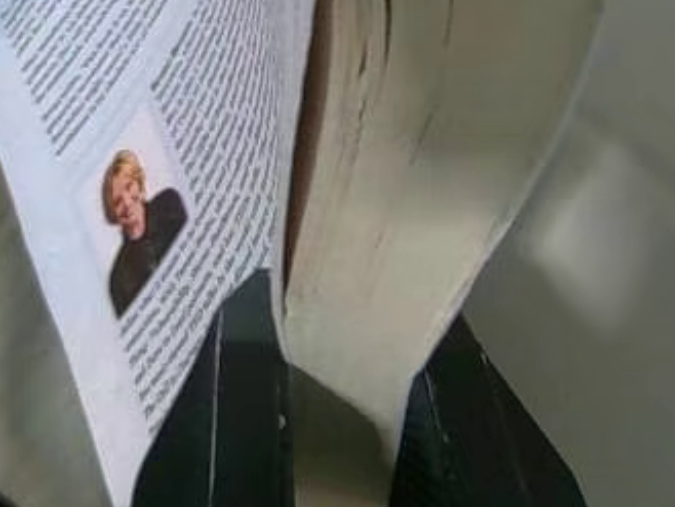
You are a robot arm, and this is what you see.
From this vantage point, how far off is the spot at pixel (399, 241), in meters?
Approximately 0.073 meters.
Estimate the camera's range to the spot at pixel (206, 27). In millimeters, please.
Approximately 158 millimeters.
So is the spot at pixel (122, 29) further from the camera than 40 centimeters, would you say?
Nope.
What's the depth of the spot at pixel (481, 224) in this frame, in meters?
Approximately 0.071 meters.
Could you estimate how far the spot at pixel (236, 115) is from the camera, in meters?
Approximately 0.146 meters.
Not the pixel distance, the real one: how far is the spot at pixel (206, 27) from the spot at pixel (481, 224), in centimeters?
Approximately 10.4 centimeters.
